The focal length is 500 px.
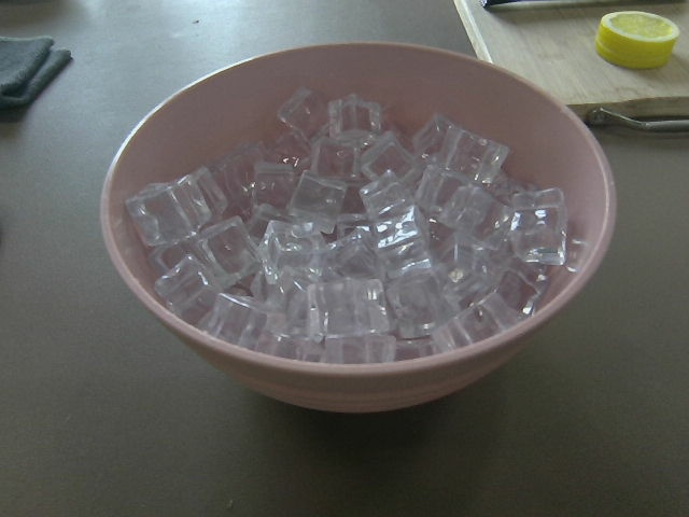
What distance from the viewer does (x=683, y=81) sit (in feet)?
1.257

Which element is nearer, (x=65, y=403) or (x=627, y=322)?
(x=65, y=403)

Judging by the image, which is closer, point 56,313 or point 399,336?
point 399,336

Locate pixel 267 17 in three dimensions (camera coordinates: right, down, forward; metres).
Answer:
(-0.080, -0.253, 0.519)

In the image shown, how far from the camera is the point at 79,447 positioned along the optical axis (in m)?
0.227

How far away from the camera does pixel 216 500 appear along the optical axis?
0.690 ft

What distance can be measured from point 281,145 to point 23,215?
0.622ft

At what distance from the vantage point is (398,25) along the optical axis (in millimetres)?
498

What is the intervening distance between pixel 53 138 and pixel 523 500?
400mm

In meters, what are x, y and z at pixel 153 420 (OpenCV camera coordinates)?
(-0.090, 0.075, 0.235)

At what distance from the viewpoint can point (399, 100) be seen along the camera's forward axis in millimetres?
279

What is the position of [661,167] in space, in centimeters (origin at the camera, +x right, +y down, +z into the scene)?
(21.8, -6.5, 34.4)

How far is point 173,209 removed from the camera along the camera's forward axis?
20.6 centimetres

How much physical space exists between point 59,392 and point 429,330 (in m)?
0.183

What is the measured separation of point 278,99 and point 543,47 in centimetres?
27.3

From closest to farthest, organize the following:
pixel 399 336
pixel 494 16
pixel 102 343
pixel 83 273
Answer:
1. pixel 399 336
2. pixel 102 343
3. pixel 83 273
4. pixel 494 16

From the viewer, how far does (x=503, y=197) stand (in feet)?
0.781

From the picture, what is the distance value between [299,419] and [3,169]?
29.7 centimetres

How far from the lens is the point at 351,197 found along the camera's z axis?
0.255 metres

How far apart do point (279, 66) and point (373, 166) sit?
0.245 feet

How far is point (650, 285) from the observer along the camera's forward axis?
0.279 m

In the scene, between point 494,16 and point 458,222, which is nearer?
point 458,222

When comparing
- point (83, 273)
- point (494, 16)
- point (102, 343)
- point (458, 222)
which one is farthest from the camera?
point (494, 16)
